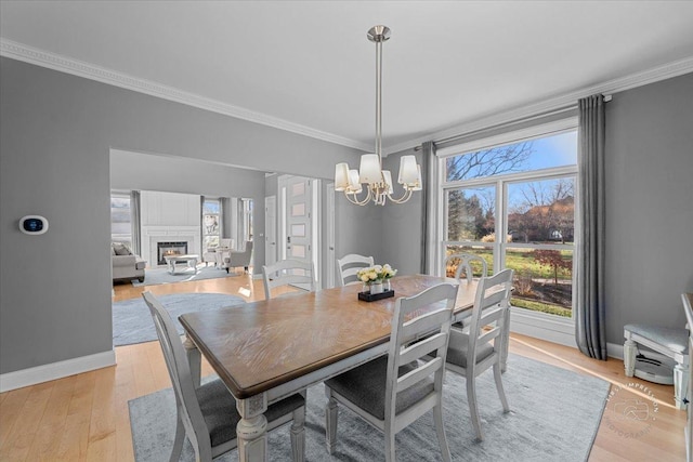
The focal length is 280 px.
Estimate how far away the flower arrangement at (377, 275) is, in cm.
208.6
